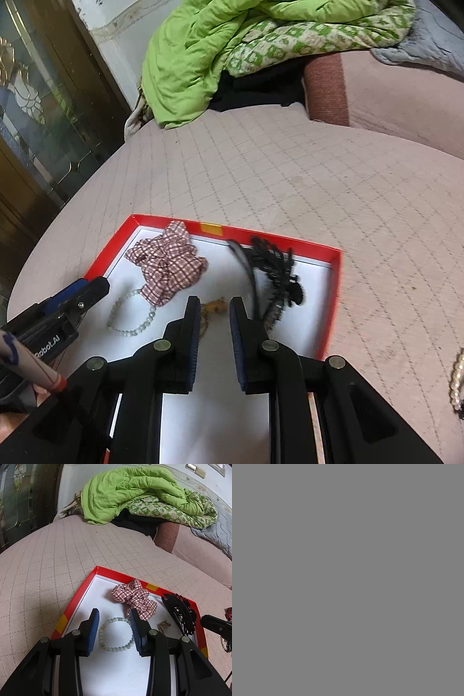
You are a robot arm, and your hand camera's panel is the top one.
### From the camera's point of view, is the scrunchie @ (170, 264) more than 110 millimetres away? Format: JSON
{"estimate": true}

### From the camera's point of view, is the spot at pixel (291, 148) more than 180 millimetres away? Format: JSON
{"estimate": true}

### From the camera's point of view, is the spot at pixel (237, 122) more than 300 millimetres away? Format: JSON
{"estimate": true}

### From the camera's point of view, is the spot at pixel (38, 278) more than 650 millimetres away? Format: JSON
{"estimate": false}

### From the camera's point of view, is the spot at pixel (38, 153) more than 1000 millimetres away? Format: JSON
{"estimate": false}

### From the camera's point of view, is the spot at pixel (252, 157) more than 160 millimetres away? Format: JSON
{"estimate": true}

